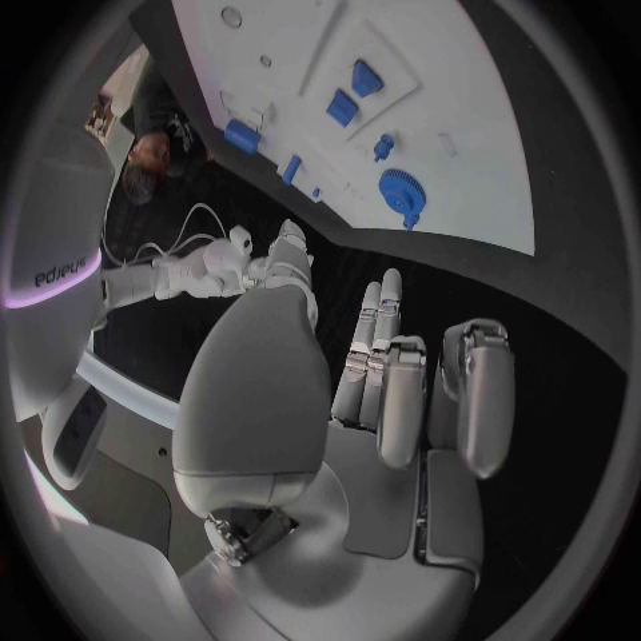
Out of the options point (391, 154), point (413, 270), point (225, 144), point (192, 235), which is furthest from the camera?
point (192, 235)

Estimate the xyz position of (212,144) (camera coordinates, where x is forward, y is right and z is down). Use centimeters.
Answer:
(38.5, -33.0, -42.6)

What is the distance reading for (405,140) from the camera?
0.123m

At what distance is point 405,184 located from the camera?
0.534ft

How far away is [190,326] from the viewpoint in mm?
1010

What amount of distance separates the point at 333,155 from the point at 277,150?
0.133 metres

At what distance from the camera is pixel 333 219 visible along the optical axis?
20.17 inches

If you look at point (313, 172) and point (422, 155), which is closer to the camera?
point (422, 155)

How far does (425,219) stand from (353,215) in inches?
6.96

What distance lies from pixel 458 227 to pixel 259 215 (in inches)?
40.55

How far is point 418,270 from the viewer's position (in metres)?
0.596

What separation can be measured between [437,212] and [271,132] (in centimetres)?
26.1

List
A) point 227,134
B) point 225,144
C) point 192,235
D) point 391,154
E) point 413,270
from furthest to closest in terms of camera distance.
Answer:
point 192,235
point 413,270
point 225,144
point 227,134
point 391,154

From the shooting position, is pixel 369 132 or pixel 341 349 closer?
pixel 369 132

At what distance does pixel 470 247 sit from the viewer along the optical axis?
0.196 meters

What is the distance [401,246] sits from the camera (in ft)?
1.200

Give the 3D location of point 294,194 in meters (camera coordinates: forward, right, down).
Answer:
(0.489, -0.085, -0.306)

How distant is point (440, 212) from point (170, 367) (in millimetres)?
1480

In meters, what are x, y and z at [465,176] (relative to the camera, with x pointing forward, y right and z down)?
(0.111, 0.128, -0.104)

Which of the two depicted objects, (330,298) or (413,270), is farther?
(330,298)

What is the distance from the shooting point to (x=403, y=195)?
17.2 centimetres

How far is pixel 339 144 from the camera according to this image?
0.178 metres

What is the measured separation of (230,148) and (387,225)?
44.9cm
